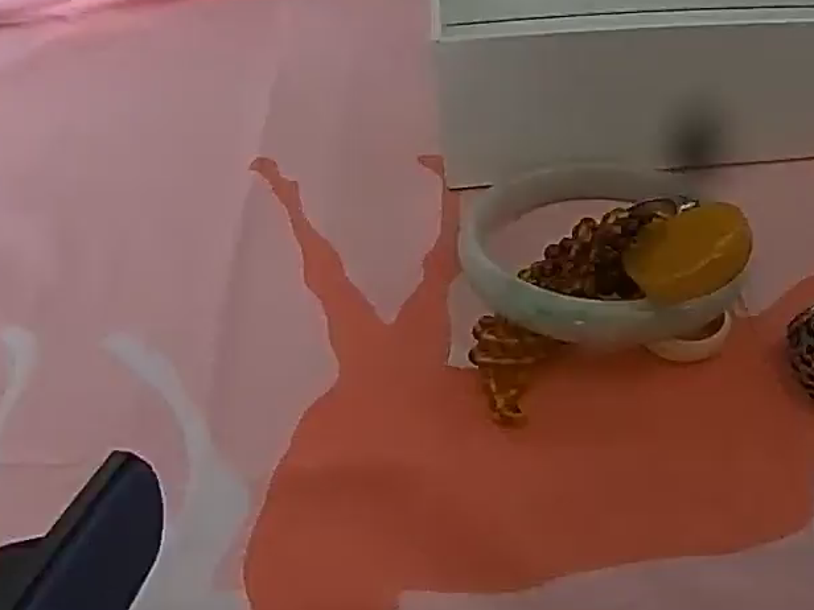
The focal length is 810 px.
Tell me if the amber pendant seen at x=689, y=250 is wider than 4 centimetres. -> no
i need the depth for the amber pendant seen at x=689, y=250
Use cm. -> about 16.0 centimetres
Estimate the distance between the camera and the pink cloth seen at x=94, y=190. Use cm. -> about 23.5 centimetres
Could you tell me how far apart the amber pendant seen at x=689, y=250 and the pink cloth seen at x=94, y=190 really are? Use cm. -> about 18.2 centimetres
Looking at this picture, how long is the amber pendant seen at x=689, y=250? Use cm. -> about 2.6 centimetres
